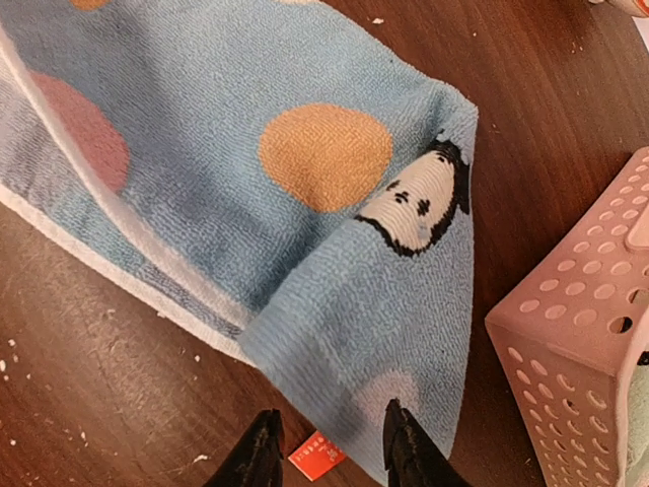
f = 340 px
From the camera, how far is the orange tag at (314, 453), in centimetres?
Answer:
12.8cm.
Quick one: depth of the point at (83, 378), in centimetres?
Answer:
Maybe 10.9cm.
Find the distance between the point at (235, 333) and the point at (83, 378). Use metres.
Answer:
About 0.073m, straight-line.
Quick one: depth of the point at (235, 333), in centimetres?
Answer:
Roughly 11.6cm.
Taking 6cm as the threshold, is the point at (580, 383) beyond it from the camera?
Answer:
Yes.
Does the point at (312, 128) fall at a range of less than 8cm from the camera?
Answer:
No.
